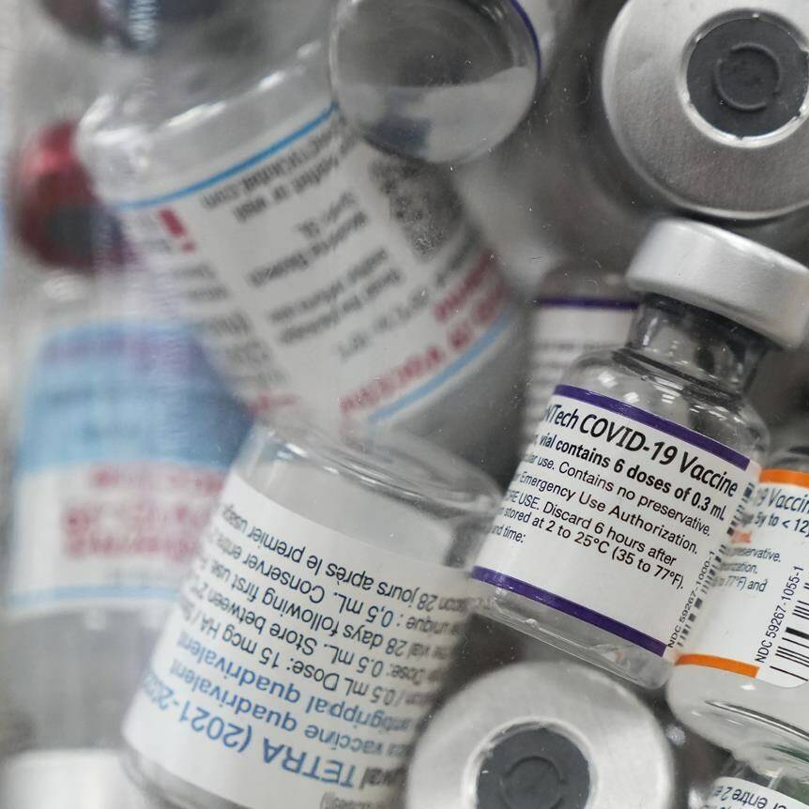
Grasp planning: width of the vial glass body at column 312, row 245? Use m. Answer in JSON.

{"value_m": 0.021}

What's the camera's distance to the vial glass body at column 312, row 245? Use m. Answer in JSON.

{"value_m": 0.138}

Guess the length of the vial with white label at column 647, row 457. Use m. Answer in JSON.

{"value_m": 0.031}

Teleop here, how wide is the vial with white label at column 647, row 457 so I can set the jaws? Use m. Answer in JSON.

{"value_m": 0.015}

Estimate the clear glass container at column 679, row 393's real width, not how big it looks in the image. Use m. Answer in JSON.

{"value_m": 0.015}

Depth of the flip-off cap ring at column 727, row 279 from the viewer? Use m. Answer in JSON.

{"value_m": 0.127}

